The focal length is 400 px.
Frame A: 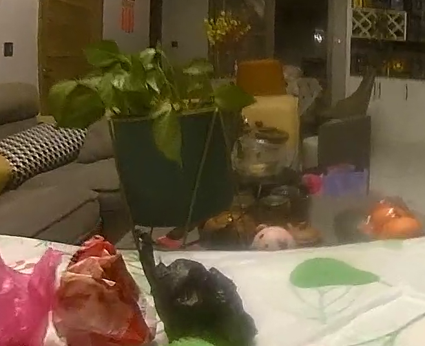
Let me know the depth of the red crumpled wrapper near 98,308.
25.3 centimeters
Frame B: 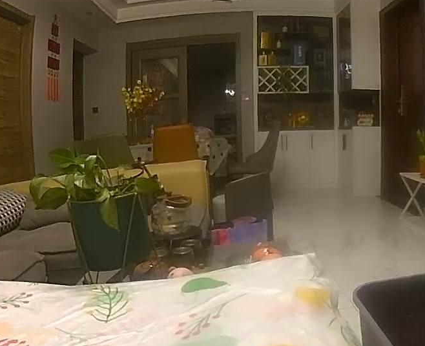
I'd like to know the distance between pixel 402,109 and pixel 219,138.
184.7 centimeters
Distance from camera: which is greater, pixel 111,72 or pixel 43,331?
Pixel 111,72
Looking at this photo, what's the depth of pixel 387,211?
338.7 centimeters
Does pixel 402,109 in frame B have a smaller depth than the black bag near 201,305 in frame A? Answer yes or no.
No
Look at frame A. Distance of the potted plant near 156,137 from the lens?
43.8 centimeters
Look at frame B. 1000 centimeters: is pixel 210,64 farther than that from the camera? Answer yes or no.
No
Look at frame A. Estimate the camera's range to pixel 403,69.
418.3 centimeters
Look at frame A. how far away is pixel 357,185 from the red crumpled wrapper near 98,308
141.3 centimeters
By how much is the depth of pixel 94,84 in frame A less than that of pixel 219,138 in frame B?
331.0 centimeters
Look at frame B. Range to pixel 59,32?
405.6 centimeters
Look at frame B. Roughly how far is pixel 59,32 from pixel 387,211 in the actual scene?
393.4 centimeters
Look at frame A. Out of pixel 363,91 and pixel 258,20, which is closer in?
Pixel 363,91
